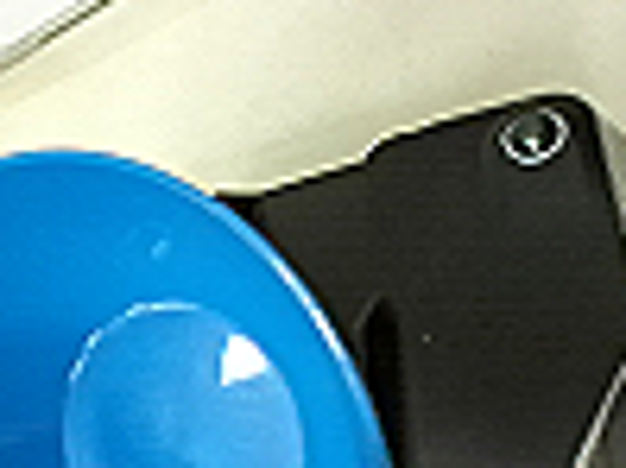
- the small round blue plastic bowl at [85, 376] depth: 198 millimeters
- the point at [211, 9] z-depth: 1258 millimeters
- depth reading for the point at [262, 382]: 176 millimeters
- the point at [452, 407] vs the point at [211, 41] farther: the point at [211, 41]
- camera-to-point at [369, 426] distance: 127 millimeters
